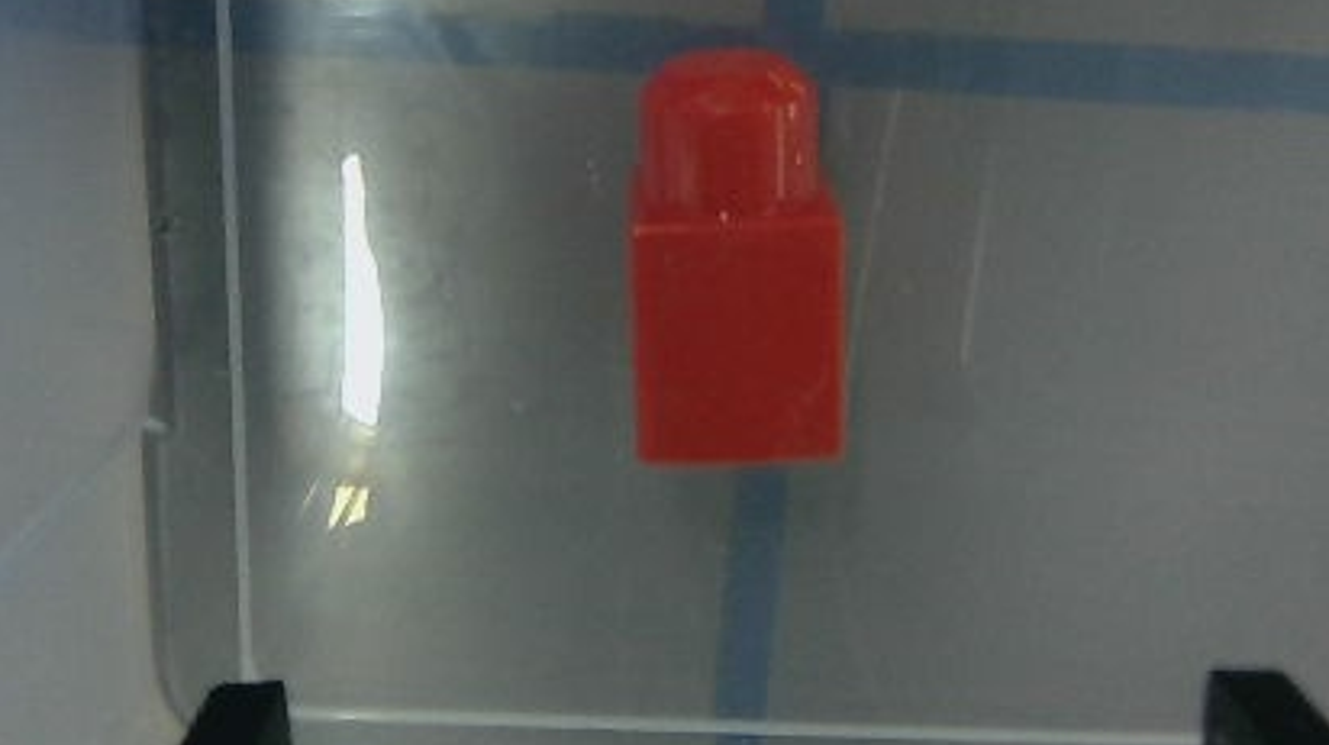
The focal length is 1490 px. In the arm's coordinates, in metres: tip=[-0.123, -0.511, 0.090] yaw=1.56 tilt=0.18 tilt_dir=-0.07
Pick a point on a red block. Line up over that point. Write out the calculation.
Red block: pixel (737, 262)
Spot straight below the gripper: (707, 418)
Gap right in the picture ~ 0.004 m
Gap up in the picture ~ 0.025 m
Picture right, in the arm's axes = (cos(yaw), sin(yaw)) = (cos(1.56), sin(1.56)) = (0.011, 1.000)
Picture up, in the arm's axes = (-sin(yaw), cos(yaw)) = (-1.000, 0.011)
Move = gap right * picture right + gap up * picture up = 0.004 * (0.011, 1.000) + 0.025 * (-1.000, 0.011) = (-0.025, 0.004) m
New position = tip + move = (-0.123, -0.511) + (-0.025, 0.004) = (-0.148, -0.507) m
Distance to move = sqrt((-0.025)**2 + 0.004**2) = 0.025 m
Lined up before the move (within 0.02 m)? 0.025 >= 0.02, so no
